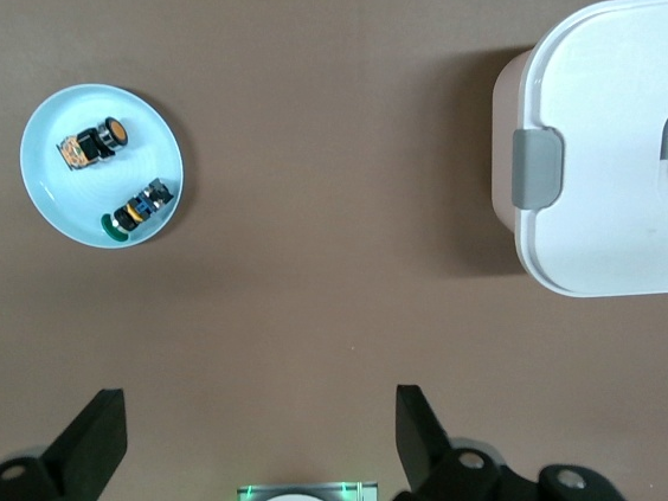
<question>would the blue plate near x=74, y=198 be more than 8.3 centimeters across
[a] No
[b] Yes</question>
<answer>[b]</answer>
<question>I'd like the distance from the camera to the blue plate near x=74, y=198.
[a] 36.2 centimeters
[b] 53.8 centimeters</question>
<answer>[b]</answer>
